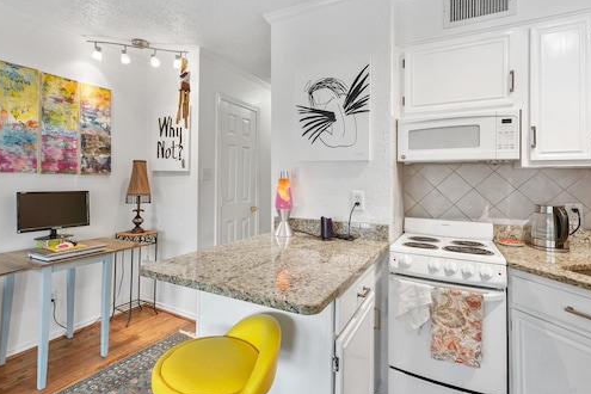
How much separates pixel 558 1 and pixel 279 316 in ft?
7.10

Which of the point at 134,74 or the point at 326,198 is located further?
the point at 134,74

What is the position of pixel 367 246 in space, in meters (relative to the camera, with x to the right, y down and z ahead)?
(0.40, 0.27, 1.74)

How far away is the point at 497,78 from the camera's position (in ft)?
5.68

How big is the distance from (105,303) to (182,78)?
2004 mm

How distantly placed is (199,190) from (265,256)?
1.65 metres

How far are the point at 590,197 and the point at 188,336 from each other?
9.76ft

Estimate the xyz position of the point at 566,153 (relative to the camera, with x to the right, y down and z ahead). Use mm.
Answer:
(1437, -238, 1643)

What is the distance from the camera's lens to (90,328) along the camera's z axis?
2.73 meters

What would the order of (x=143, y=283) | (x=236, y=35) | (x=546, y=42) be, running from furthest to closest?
(x=143, y=283), (x=236, y=35), (x=546, y=42)

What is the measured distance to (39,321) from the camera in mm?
1894

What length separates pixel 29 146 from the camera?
2.27 m

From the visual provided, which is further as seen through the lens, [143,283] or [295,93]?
[143,283]

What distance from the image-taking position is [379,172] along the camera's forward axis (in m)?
1.93

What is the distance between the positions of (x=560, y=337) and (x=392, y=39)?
1731 millimetres

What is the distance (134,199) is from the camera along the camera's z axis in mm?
3047

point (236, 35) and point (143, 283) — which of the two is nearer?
point (236, 35)

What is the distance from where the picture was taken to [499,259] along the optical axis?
1.54 meters

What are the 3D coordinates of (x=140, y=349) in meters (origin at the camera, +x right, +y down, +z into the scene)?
(-1.20, 1.16, 2.43)

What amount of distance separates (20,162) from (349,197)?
2.41 metres

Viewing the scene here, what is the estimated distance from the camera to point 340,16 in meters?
1.97

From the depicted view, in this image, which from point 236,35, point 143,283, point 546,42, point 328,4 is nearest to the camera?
point 546,42

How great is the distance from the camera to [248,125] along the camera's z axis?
3655 mm
